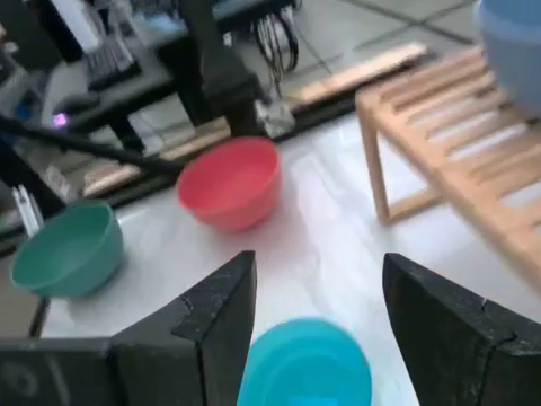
Question: Distance from camera to the surface at x=346, y=253 minus distance to the surface at x=379, y=312: what is it? Roughly is fine. Spell it out.
Answer: Seven centimetres

Question: If you measured from the camera, would the surface at x=120, y=85 or the surface at x=497, y=159 be closer?
Answer: The surface at x=497, y=159

Question: how far away is the surface at x=171, y=161 from the camera in this shot
Roughly is fine. Spell it out.
Answer: Sixty-seven centimetres

Question: Is the surface at x=470, y=345 nearer the camera than the surface at x=422, y=52, or is it the reverse?
Answer: The surface at x=470, y=345

Question: How far is it from the surface at x=120, y=85 over to the surface at x=379, y=312? Roughly is fine. Spell it out.
Answer: Ninety-nine centimetres

